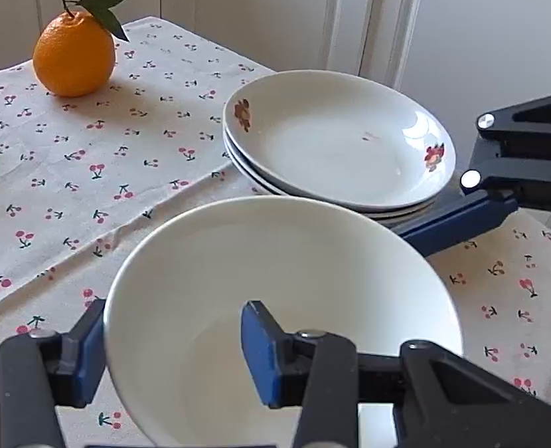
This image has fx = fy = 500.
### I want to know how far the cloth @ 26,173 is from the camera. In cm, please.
34.8cm

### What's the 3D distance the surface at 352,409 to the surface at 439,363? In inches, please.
1.2in

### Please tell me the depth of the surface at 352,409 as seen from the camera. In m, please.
0.077m

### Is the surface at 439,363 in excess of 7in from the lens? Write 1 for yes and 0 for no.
0

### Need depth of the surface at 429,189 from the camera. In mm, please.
355mm

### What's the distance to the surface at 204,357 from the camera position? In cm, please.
17.5cm

